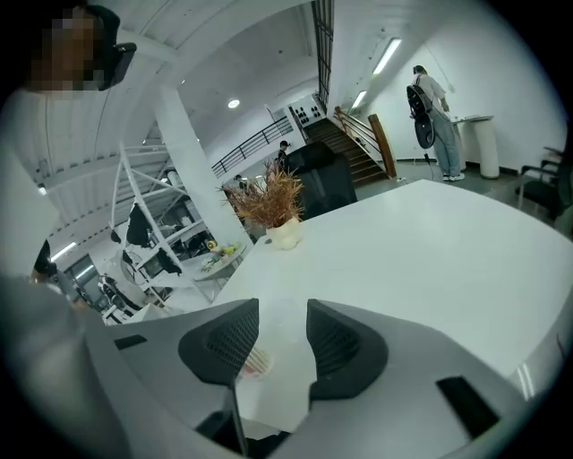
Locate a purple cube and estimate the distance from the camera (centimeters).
no purple cube visible
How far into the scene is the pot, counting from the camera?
approx. 40.3 centimetres
